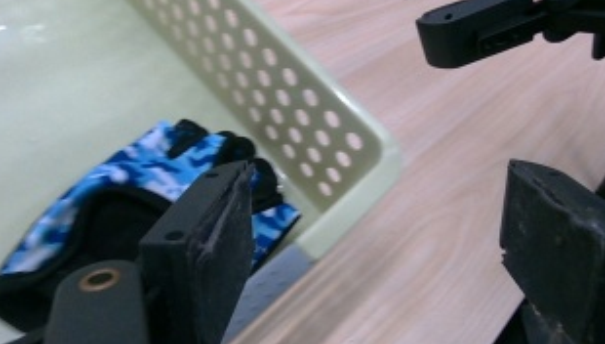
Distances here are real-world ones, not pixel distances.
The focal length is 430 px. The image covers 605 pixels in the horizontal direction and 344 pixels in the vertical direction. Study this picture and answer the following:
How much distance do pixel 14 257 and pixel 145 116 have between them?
109mm

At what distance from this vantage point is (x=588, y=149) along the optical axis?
0.334m

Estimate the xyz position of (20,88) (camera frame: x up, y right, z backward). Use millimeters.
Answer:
(47, -156, -250)

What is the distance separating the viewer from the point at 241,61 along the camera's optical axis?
231 millimetres

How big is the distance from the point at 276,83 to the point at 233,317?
0.126 metres

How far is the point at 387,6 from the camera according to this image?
0.367m

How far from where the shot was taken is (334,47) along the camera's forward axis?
1.065 ft

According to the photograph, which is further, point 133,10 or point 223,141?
point 133,10

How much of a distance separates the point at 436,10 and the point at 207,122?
15.7 centimetres

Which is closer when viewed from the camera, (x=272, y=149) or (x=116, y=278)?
(x=116, y=278)

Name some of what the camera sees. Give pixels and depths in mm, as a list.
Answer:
- glove (145, 167): 210 mm

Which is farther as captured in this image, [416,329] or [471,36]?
[416,329]

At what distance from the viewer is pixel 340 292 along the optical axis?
0.232m

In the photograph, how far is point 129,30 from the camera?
0.287m

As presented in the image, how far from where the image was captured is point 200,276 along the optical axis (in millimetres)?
71

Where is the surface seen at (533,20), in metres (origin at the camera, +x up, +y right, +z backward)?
(0.055, 0.084, -0.144)

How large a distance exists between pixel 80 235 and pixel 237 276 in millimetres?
123

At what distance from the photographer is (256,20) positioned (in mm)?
204
